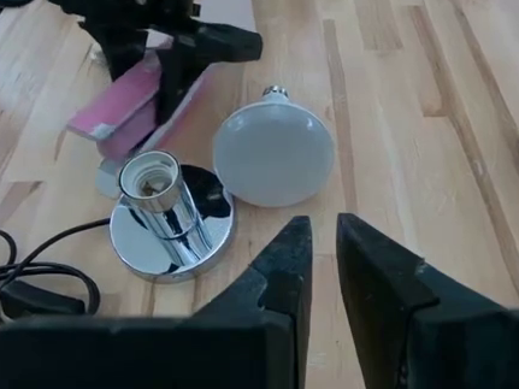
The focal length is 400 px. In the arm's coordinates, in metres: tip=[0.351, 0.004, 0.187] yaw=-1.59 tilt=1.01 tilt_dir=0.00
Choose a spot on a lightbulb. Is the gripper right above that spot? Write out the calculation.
Lightbulb: pixel (272, 155)
Where the gripper would land: (307, 375)
Offset right in the picture ≈ -0.023 m
Offset up in the picture ≈ 0.143 m
Picture right, in the arm's axes = (cos(yaw), sin(yaw)) = (cos(-1.59), sin(-1.59)) = (-0.019, -1.000)
Picture up, in the arm's axes = (-sin(yaw), cos(yaw)) = (1.000, -0.019)
Move = offset right × picture right + offset up × picture up = -0.023 × (-0.019, -1.000) + 0.143 × (1.000, -0.019) = (0.143, 0.020) m
Goal = tip + move = (0.351, 0.004) + (0.143, 0.020) = (0.494, 0.024) m
Distance to move = √(0.143² + 0.020²) = 0.144 m
Lined up (within 0.02 m)? 0.144 ≥ 0.02, so no
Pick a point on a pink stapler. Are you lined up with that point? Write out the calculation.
Pink stapler: pixel (129, 102)
Where the gripper would land: (307, 375)
Offset right in the picture ≈ -0.137 m
Offset up in the picture ≈ 0.183 m
Picture right, in the arm's axes = (cos(yaw), sin(yaw)) = (cos(-1.59), sin(-1.59)) = (-0.019, -1.000)
Picture up, in the arm's axes = (-sin(yaw), cos(yaw)) = (1.000, -0.019)
Move = offset right × picture right + offset up × picture up = -0.137 × (-0.019, -1.000) + 0.183 × (1.000, -0.019) = (0.186, 0.134) m
Goal = tip + move = (0.351, 0.004) + (0.186, 0.134) = (0.537, 0.138) m
Distance to move = √(0.186² + 0.134²) = 0.229 m
Lined up (within 0.02 m)? 0.229 ≥ 0.02, so no
